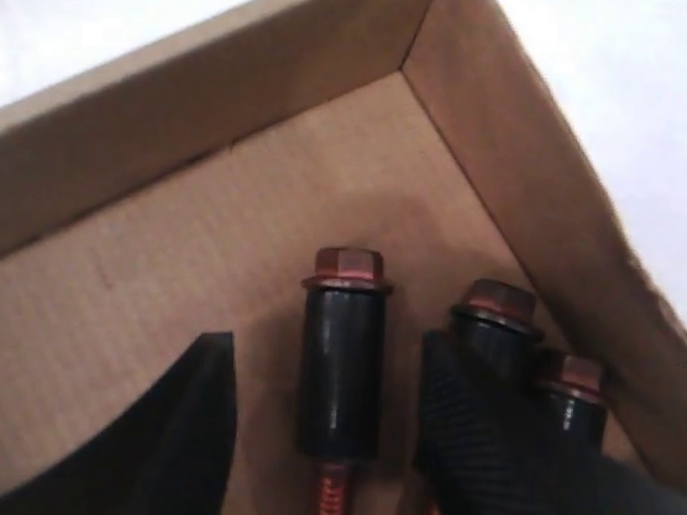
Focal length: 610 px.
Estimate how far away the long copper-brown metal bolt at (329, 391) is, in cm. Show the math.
Real size: about 1.7 cm
Edge pixels: (299, 390), (378, 394)
Size in the image = sqrt((378 - 299)^2 + (394 - 390)^2) = 79 px
Distance = focal length * real size / size in the image = 610 * 1.7 / 79 = 13.1 cm
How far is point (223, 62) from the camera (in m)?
0.109
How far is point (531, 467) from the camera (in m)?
0.072
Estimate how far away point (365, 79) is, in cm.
15.2
